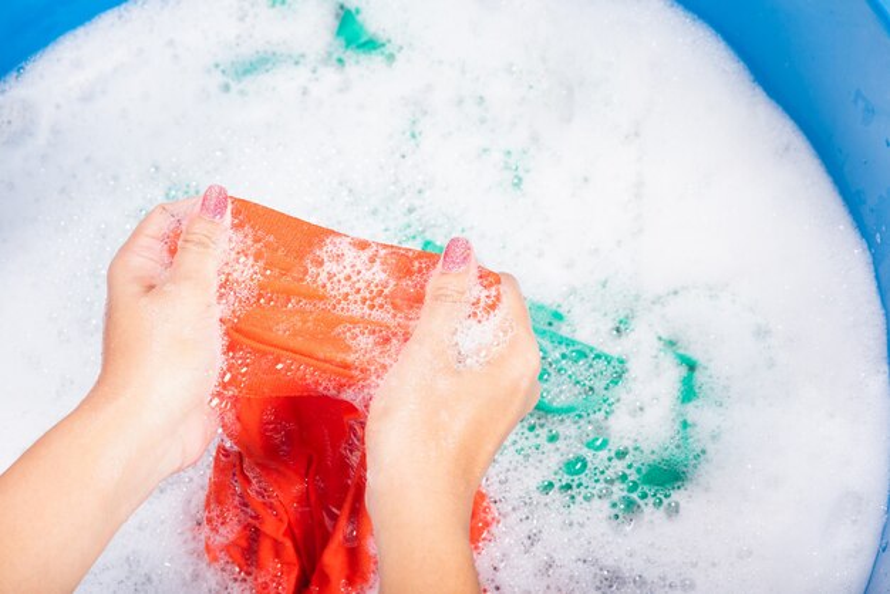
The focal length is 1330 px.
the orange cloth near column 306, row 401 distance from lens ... 32.6 in
